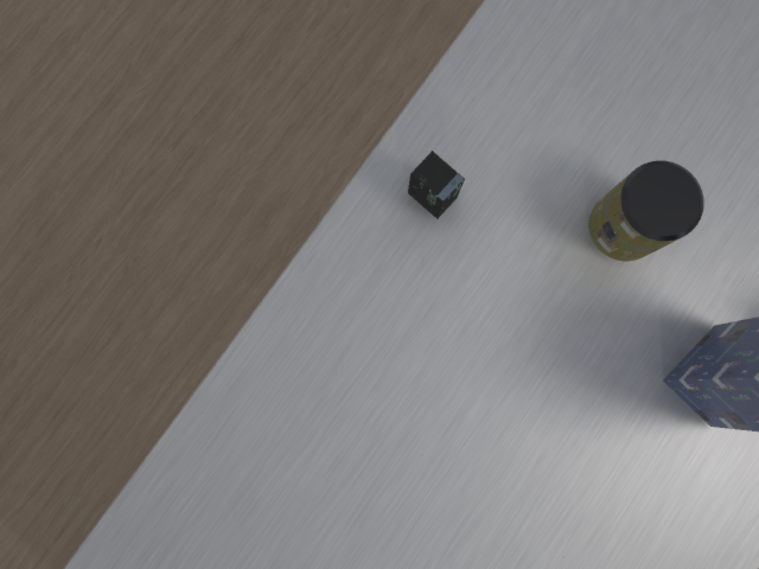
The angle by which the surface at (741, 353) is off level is 90°.
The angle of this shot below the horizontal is 82°.
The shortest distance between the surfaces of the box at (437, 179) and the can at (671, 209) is 13.7 centimetres.
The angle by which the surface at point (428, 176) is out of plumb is 90°.
